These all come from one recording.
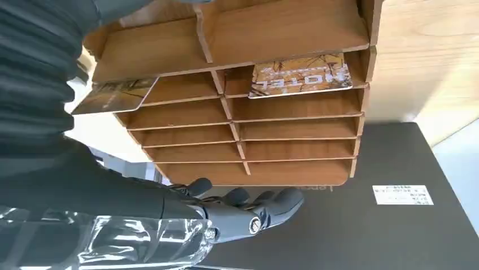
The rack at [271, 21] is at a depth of 16.4 cm.
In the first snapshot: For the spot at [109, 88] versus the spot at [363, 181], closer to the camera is the spot at [109, 88].
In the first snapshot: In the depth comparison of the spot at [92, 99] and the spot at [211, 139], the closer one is the spot at [92, 99].
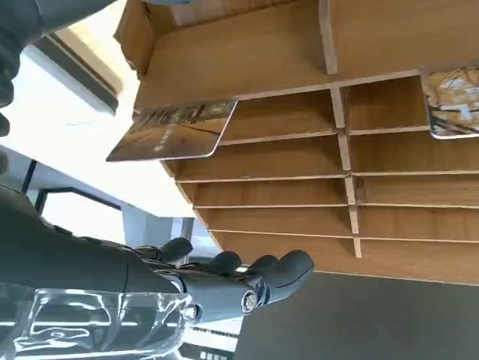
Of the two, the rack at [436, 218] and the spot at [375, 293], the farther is the spot at [375, 293].
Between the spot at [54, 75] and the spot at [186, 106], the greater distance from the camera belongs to the spot at [54, 75].
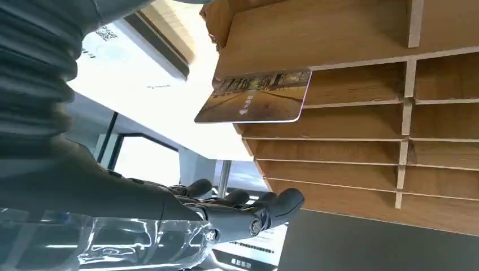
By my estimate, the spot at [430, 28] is 9.8 cm from the camera.
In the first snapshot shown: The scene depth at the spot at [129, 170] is 147.7 cm.
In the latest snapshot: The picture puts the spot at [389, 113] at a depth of 14.0 cm.
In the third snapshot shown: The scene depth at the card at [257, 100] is 11.7 cm.
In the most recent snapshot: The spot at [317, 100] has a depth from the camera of 13.6 cm.
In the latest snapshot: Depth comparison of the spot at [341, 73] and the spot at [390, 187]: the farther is the spot at [390, 187].
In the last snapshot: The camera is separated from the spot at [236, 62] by 14.1 cm.
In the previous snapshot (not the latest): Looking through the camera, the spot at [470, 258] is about 18.9 cm away.
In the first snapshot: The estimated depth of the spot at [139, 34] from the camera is 19.4 cm.
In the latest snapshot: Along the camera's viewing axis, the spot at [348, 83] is 13.2 cm out.
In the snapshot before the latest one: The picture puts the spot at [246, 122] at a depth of 16.4 cm.
